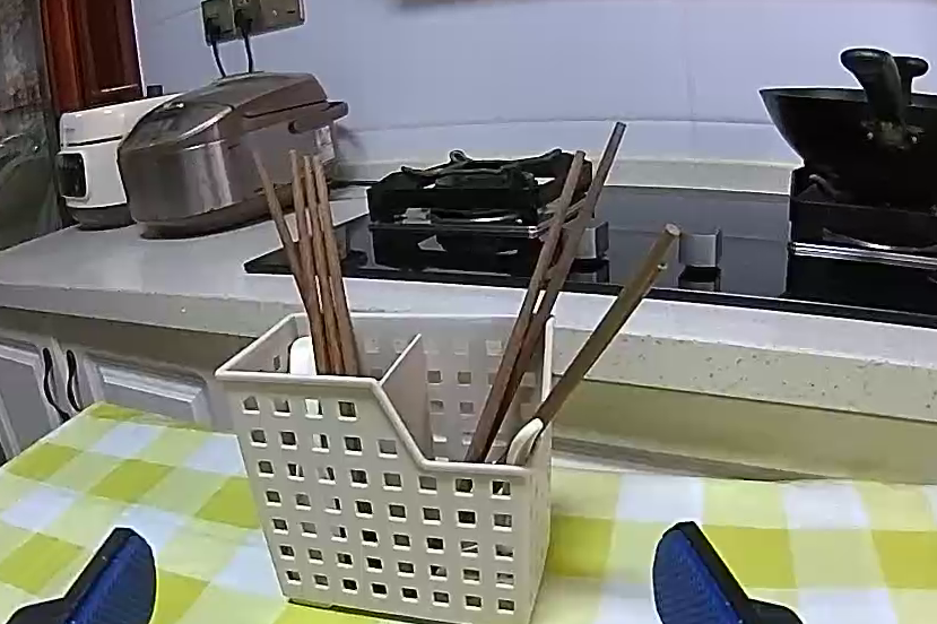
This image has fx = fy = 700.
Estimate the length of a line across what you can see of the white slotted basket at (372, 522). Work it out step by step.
True size ~ 16.1 cm
Edge pixels: (380, 613), (384, 315)
Size in pixels = sqrt((384 - 380)**2 + (613 - 315)**2) = 298 px
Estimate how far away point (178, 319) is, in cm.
69.1
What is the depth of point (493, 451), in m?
0.36
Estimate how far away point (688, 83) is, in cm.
88.3
